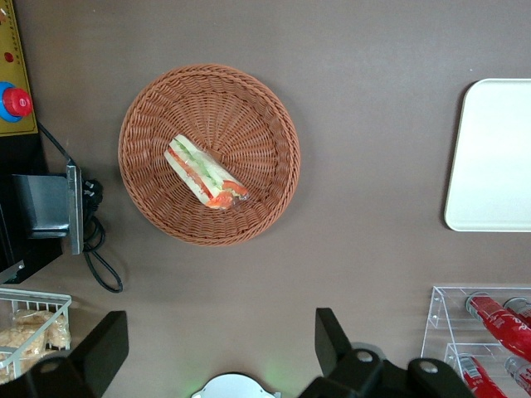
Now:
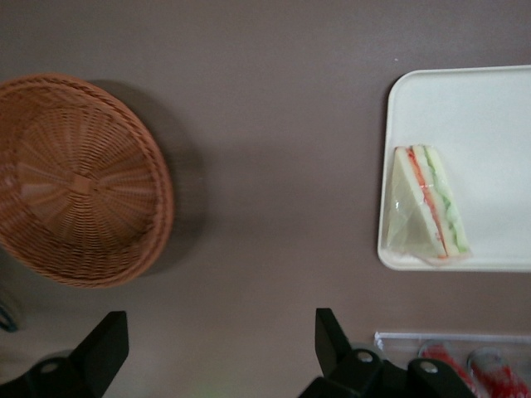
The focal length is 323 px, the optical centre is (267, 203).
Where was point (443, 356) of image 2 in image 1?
[486, 301]
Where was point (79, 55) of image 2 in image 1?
[223, 51]
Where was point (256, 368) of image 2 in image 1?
hidden
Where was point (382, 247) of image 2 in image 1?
[448, 213]
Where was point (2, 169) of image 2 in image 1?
[142, 143]
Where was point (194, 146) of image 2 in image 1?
[309, 129]
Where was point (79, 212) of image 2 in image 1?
hidden
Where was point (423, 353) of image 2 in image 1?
[470, 301]
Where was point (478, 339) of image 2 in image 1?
[513, 290]
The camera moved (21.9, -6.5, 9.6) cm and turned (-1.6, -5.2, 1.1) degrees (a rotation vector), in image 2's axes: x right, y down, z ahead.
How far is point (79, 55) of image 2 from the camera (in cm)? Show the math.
In image 1: (223, 51)
Lens distortion: small
Without the rotation = (223, 51) rotated by (1.6, 5.2, -1.1) degrees = (249, 42)
Parallax in x = 249 - 79 = 170 px
Pixels from centre = 249 - 267 = -18 px
Depth = (focal length * move right - pixels from centre * move ahead) / parallax = (323 * 21.9 - (-18) * 9.6) / 170 = (7073.7 - (-172.8)) / 170 = 7246.5 / 170 = 42.6 cm
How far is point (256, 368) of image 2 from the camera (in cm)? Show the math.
In image 1: hidden, so can't triangulate
Depth by eye: about 55.5 cm
